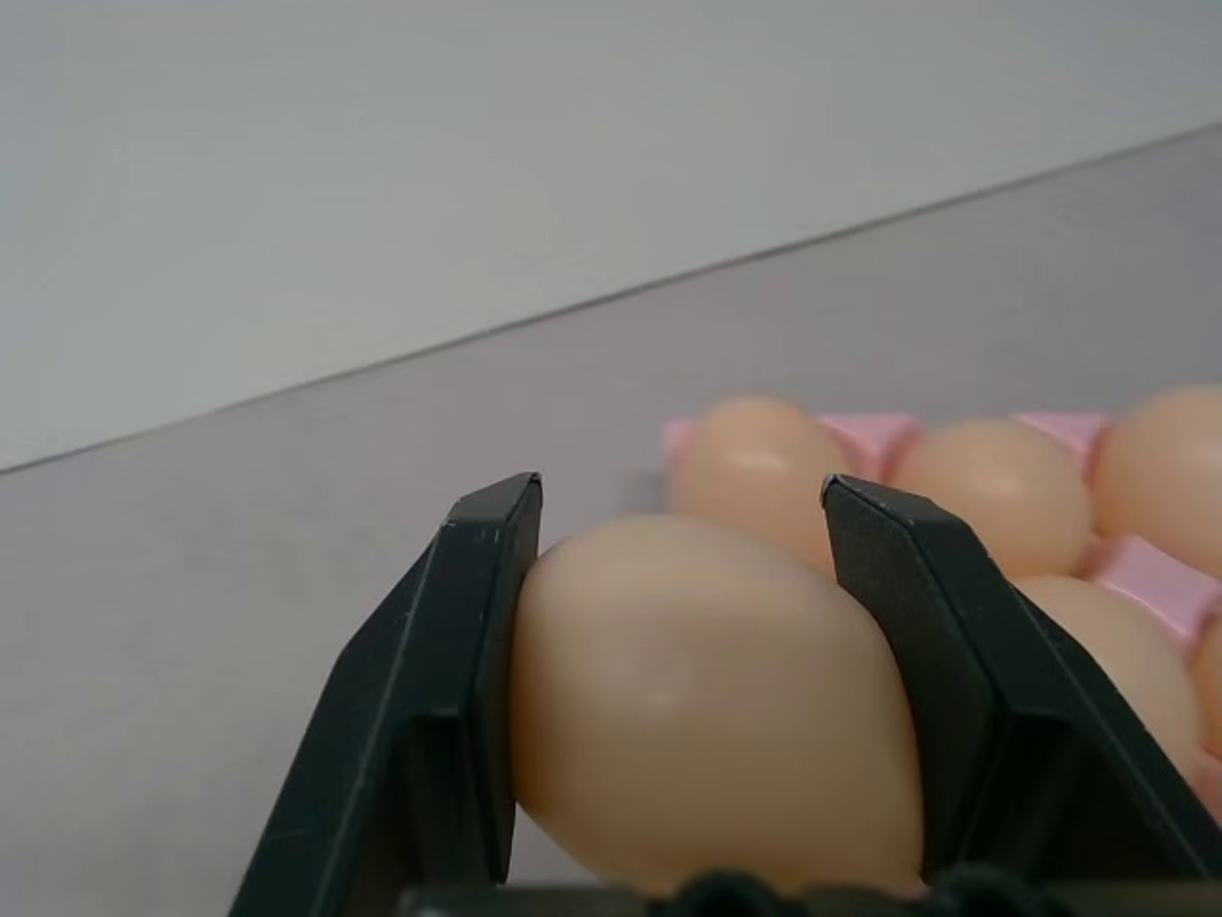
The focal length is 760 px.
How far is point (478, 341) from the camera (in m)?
0.231
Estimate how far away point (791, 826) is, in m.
0.067
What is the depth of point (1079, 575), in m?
0.144
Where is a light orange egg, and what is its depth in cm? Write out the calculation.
Position in the image: (995, 472)
Edges: (933, 431), (1085, 550)
Apparent span = sqrt((1085 - 933)**2 + (550 - 431)**2) = 193 px
Real span ~ 3.7 cm
Depth = focal length * real span / apparent span = 760 * 3.7 / 193 = 14.6 cm
